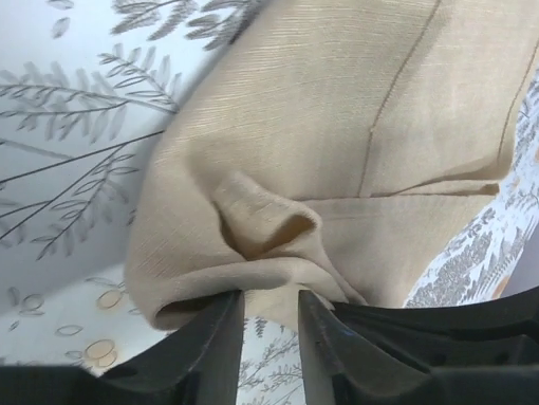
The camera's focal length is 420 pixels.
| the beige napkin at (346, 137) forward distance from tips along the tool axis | 7.9 centimeters |
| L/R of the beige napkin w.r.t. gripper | Right |
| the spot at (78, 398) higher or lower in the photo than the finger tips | Lower |
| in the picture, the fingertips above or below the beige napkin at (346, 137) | Below |
